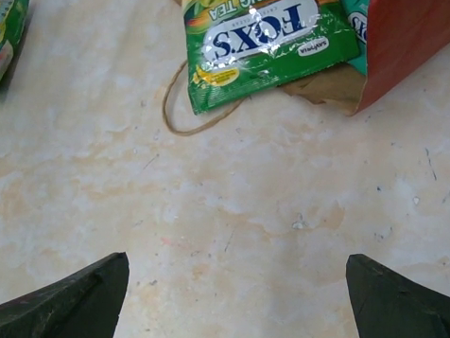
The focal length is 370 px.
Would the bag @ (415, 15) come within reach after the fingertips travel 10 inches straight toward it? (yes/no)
Yes
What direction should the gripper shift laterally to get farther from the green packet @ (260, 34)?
Left
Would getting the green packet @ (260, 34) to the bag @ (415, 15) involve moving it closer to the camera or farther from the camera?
Closer
